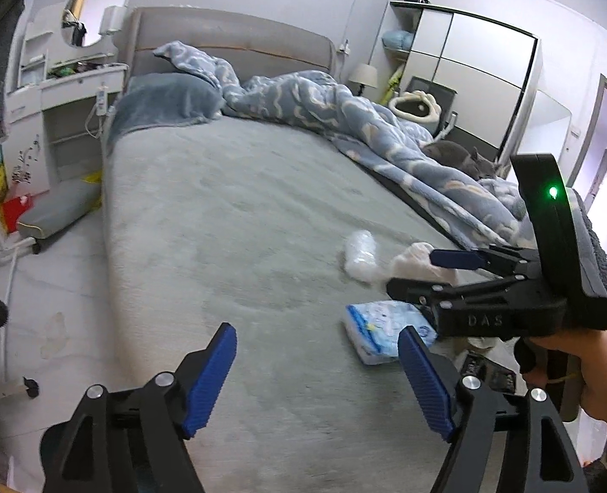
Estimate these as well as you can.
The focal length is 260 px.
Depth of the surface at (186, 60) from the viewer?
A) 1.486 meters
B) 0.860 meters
B)
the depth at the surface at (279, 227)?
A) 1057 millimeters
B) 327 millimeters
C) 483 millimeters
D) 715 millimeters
B)
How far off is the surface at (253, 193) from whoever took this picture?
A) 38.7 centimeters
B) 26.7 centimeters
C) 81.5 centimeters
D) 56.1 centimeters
A)
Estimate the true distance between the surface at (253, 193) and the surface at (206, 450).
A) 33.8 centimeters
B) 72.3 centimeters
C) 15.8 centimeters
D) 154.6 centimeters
A)
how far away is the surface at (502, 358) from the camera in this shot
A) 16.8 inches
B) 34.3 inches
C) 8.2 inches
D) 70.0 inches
C)
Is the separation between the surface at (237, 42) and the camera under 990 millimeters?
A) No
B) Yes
A)
